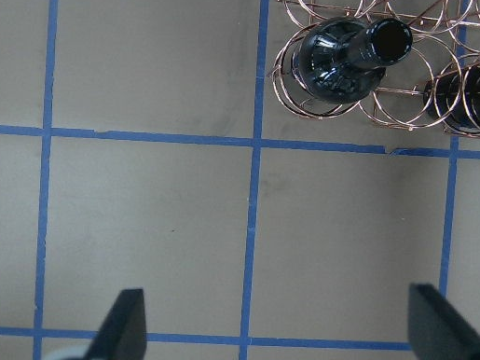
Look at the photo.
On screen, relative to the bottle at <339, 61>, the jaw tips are lower.
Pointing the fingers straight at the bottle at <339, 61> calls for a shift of 60 mm to the right and 95 mm up.
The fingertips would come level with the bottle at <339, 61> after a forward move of 173 mm.
